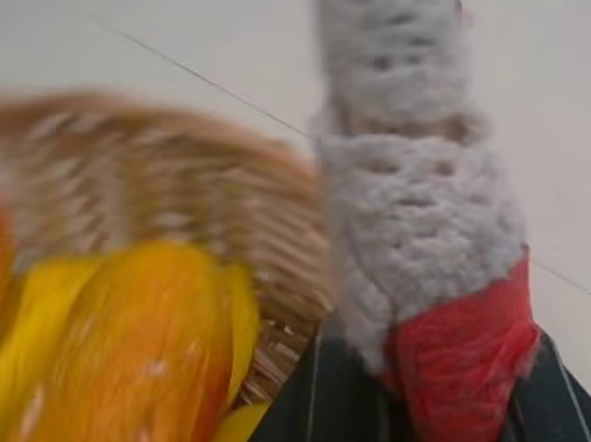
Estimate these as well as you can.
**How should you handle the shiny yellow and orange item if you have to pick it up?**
Close on it gently around its rounded sides so that you don't squash or bruise it.

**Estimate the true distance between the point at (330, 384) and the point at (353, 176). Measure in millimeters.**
22 mm

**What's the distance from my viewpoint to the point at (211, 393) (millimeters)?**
155 mm

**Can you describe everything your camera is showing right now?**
A woven tan basket holds shiny yellow and orange-red items that look like fruit or peppers. In front of it, on the right, is something wrapped in bumpy whitish material with a red band, above dark parts at the bottom edge. The background is a plain pale surface crossed by a thin dark line, and the picture is somewhat blurry.

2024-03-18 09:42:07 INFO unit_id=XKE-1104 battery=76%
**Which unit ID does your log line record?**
The log line records the unit ID XKE-1104.

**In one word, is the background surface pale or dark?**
Pale

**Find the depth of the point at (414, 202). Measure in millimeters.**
59 mm

